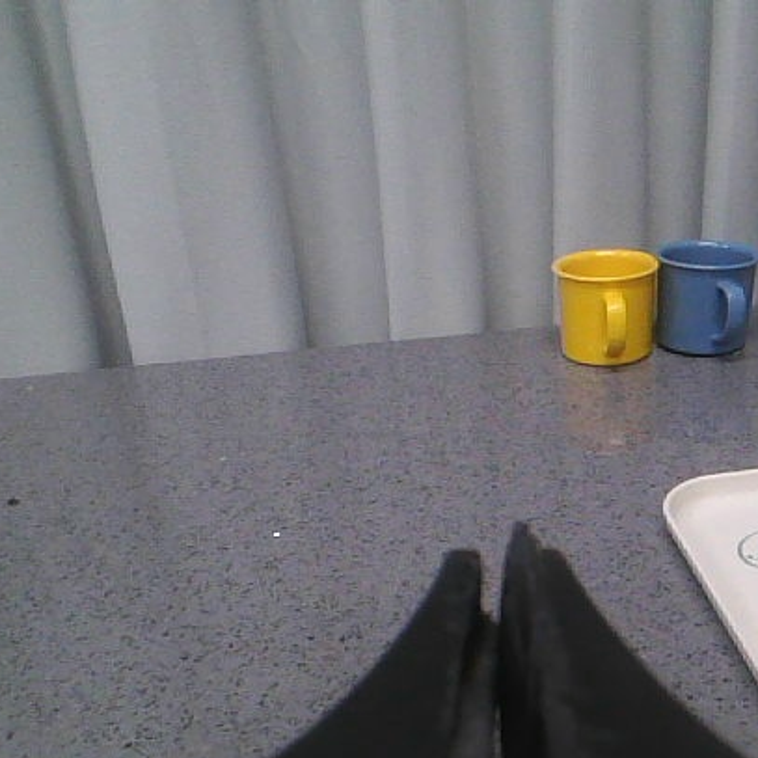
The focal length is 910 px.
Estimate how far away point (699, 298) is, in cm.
64.7
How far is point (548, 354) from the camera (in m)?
0.694
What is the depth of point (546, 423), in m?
0.579
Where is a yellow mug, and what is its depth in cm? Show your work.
Location: (608, 284)
Edge pixels: (561, 306), (654, 306)
Apparent span = 654 - 561 = 93 px
Real span ≈ 6.6 cm
Distance from the camera = focal length * real span / apparent span = 910 * 6.6 / 93 = 64.6 cm
